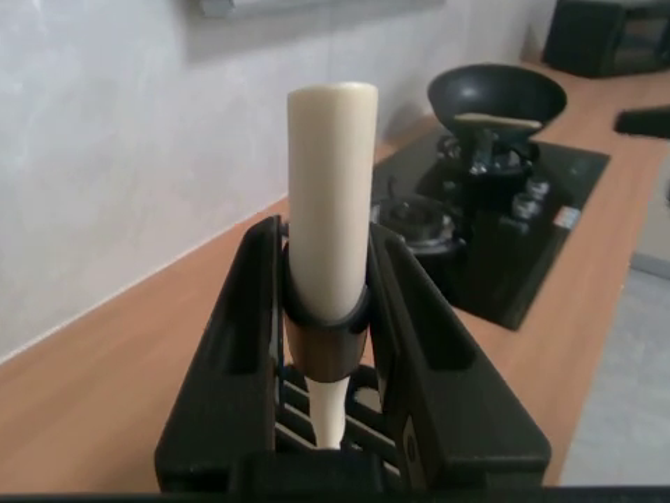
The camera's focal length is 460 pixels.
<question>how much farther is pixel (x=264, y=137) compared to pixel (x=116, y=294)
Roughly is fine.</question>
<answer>7 in.</answer>
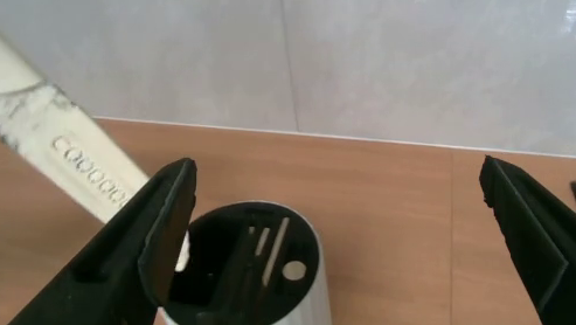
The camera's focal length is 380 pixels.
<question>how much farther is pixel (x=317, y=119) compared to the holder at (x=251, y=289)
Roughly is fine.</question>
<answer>19 in.</answer>
